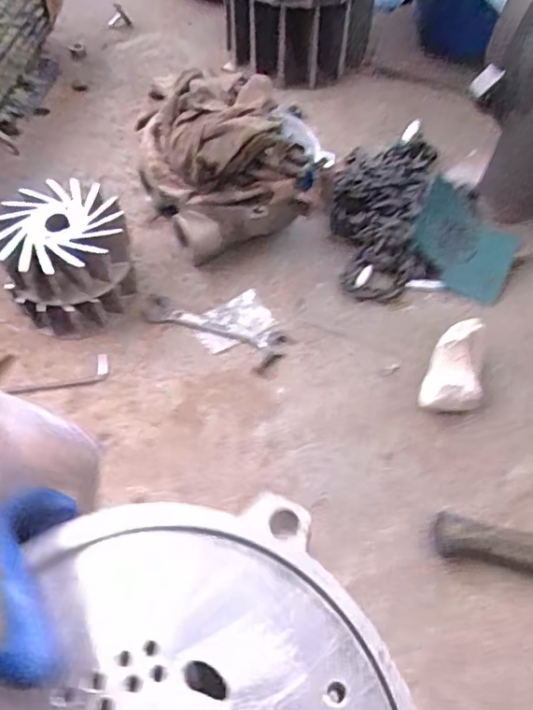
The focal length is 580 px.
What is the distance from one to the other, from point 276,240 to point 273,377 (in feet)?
0.662

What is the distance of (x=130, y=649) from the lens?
221 mm

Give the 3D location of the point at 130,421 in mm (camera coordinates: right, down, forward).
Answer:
(-140, 69, 592)

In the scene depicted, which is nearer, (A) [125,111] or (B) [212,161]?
(B) [212,161]

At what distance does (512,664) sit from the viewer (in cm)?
48.4

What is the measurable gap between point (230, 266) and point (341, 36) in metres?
0.481

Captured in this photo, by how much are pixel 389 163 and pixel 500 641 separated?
571 millimetres

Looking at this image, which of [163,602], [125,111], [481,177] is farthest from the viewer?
[125,111]

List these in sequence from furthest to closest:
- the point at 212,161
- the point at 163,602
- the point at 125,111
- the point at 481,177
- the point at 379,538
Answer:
the point at 125,111 > the point at 481,177 > the point at 212,161 > the point at 379,538 > the point at 163,602

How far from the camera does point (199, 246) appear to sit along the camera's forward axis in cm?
68.6

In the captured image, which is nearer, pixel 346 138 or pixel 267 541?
pixel 267 541

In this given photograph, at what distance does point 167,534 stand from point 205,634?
0.042m

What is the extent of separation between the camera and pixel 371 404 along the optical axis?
24.14 inches

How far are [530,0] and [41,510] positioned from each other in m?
0.624

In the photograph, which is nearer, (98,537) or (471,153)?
(98,537)

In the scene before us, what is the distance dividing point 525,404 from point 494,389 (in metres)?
0.035

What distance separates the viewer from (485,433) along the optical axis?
60.2 centimetres

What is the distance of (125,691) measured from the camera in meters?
0.213

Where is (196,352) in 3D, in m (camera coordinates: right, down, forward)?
(-0.078, -0.003, 0.641)

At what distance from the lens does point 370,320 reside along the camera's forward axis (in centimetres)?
66.9

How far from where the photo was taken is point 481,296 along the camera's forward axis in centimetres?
69.8

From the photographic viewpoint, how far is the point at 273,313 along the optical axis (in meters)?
0.662

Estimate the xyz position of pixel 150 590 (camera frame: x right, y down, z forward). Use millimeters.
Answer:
(-47, 95, 233)
